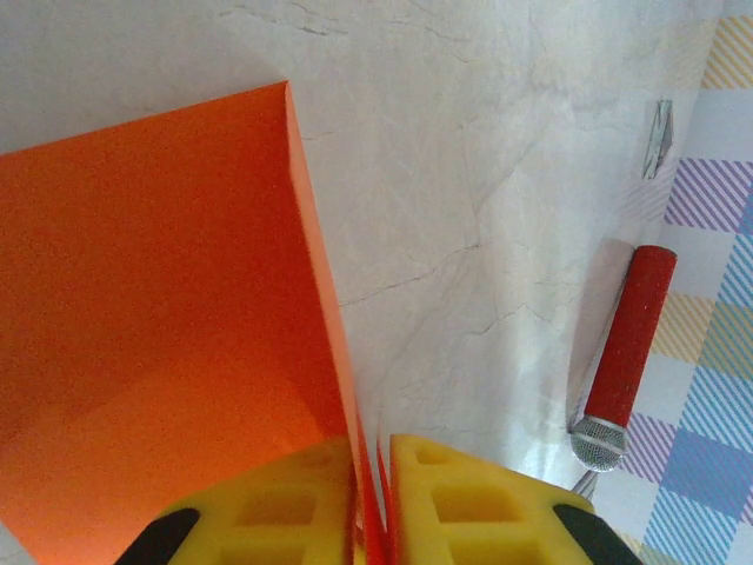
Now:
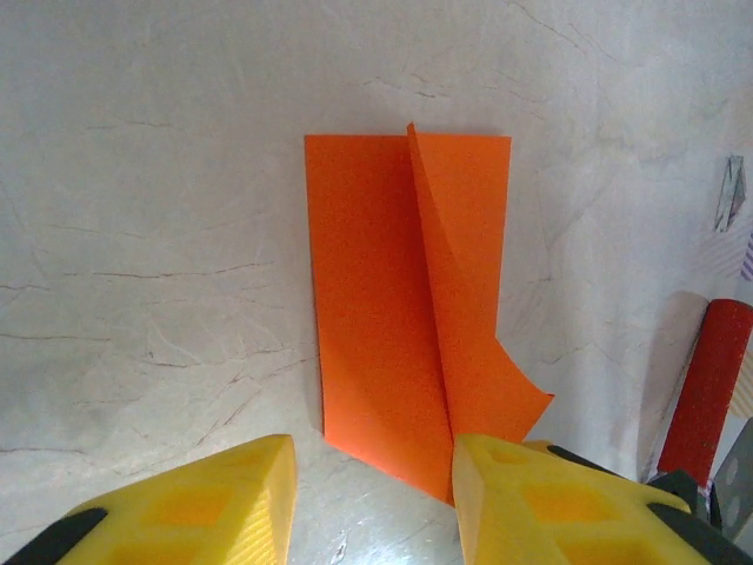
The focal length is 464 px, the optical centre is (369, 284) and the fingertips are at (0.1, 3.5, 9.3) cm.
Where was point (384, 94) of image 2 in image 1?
[251, 30]
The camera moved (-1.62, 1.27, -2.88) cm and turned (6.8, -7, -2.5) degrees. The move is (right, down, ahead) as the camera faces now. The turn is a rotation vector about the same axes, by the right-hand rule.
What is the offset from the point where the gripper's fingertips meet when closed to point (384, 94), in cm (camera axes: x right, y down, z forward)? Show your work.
Match in image 1: (251, 30)
Lens distortion: small
Without the rotation = (251, 30) rotated by (-6.8, 7, 2.5) degrees = (324, 99)
Shift in x = 324 - 384 = -60 px
Pixels from centre = 324 - 369 = -45 px
Depth = (focal length * move right - pixels from centre * move ahead) / shift = (464 * (-1.62) - (-45) * (-2.88)) / (-60) = (-751.68 - 129.6) / (-60) = -881.28 / (-60) = 14.7 cm
Right of the camera = (x - centre x) * depth / focal length = (384 - 369) * 14.7 / 464 = 0.5 cm
Down from the camera = (y - centre y) * depth / focal length = (94 - 284) * 14.7 / 464 = -6.0 cm
From the fingertips = (right, down, depth) - fingertips = (0.5, -6.0, 14.7) - (0.1, 3.5, 9.3) = (0.4, -9.5, 5.4) cm
If I closed now, would that point be between the fingertips? no
